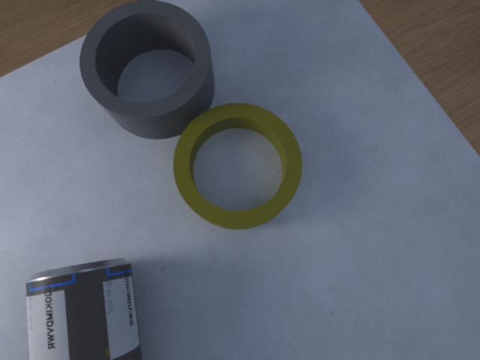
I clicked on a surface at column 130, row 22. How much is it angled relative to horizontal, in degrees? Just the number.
90
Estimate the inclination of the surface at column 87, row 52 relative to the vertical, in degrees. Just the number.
90
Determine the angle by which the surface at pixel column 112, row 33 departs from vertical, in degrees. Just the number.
0
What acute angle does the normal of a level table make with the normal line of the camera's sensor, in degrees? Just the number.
12
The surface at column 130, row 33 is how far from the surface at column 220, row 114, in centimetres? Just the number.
10
